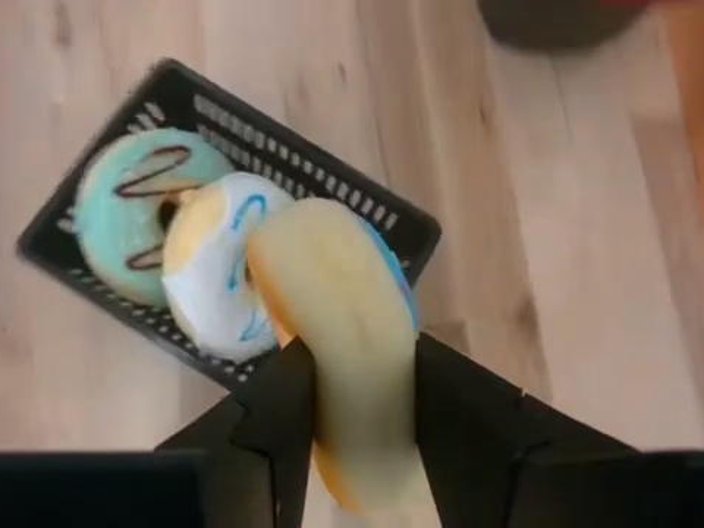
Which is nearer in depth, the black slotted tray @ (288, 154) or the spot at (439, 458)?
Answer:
spot at (439, 458)
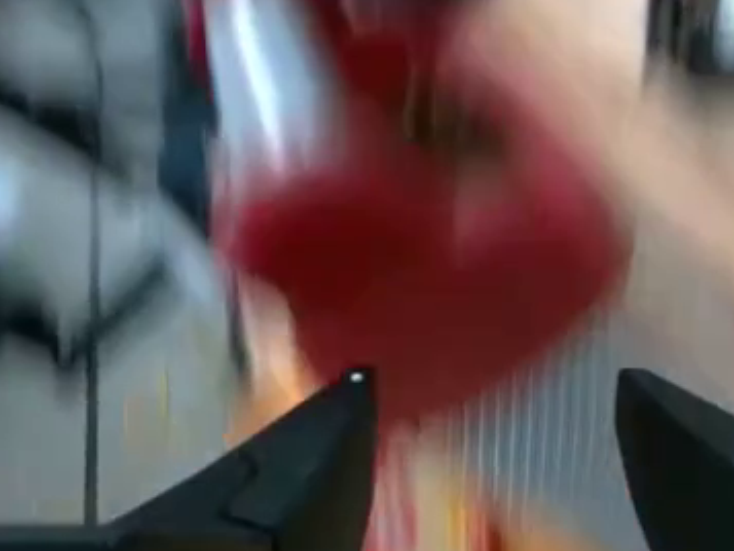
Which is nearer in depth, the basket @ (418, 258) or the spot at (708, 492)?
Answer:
spot at (708, 492)
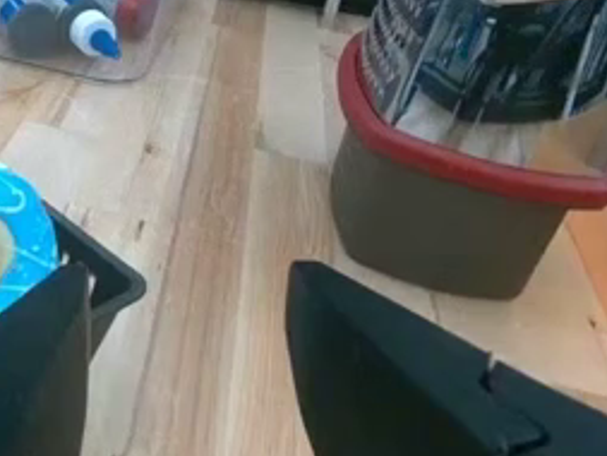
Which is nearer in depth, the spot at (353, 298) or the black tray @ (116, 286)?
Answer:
spot at (353, 298)
